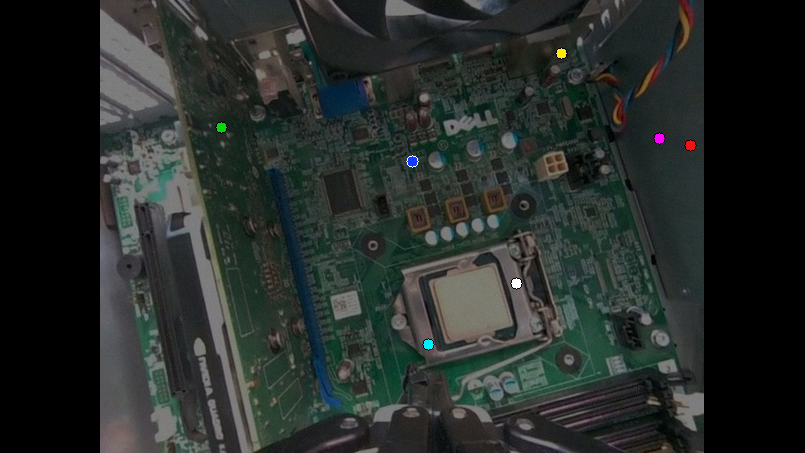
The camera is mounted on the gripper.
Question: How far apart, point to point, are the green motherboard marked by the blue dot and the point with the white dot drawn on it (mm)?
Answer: 77

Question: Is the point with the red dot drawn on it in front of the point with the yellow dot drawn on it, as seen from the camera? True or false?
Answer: true

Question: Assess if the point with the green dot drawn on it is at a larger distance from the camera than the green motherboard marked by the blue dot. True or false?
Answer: false

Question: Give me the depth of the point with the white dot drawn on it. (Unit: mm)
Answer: 174

